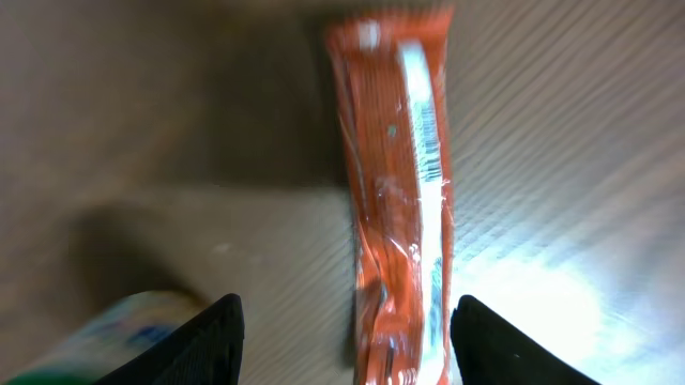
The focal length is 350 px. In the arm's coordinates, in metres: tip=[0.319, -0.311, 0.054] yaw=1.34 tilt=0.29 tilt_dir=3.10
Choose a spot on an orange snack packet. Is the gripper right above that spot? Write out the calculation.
Orange snack packet: at (398, 193)
Where the gripper would land: (350, 244)
Gap right in the image: about 0.018 m
Gap up in the image: about 0.028 m
Image right, in the arm's axes = (cos(yaw), sin(yaw)) = (cos(1.34), sin(1.34)) = (0.229, 0.973)
Image up, in the arm's axes = (-sin(yaw), cos(yaw)) = (-0.973, 0.229)
Move = gap right * image right + gap up * image up = 0.018 * (0.229, 0.973) + 0.028 * (-0.973, 0.229) = (-0.023, 0.024) m
Target = tip + move = (0.319, -0.311) + (-0.023, 0.024) = (0.296, -0.287) m
Distance to move = sqrt((-0.023)^2 + 0.024^2) = 0.033 m
Lined up (within 0.02 m)? 0.033 >= 0.02, so no
